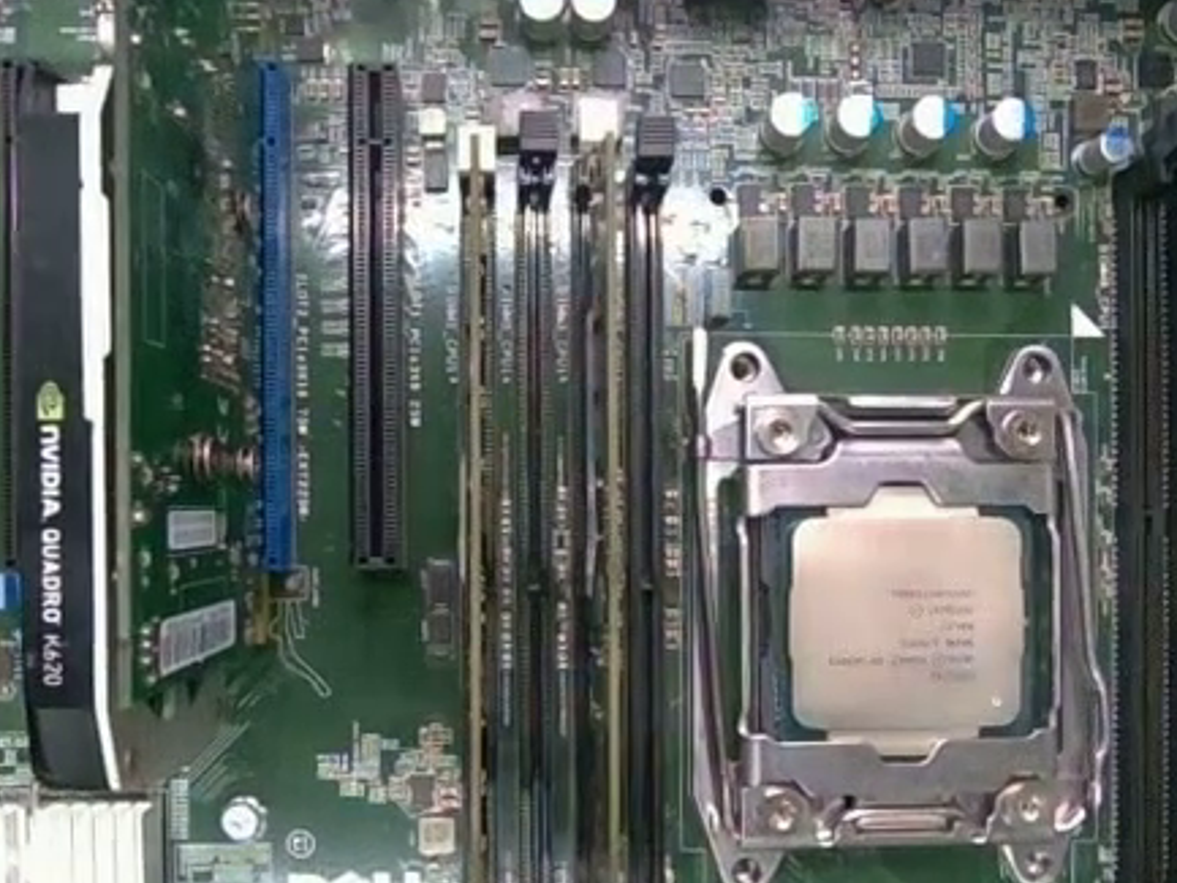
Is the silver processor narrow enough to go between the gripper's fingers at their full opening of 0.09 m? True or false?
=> true
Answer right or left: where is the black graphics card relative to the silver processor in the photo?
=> left
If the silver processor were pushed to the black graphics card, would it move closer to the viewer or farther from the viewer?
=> closer
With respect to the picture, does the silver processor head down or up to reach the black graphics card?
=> up
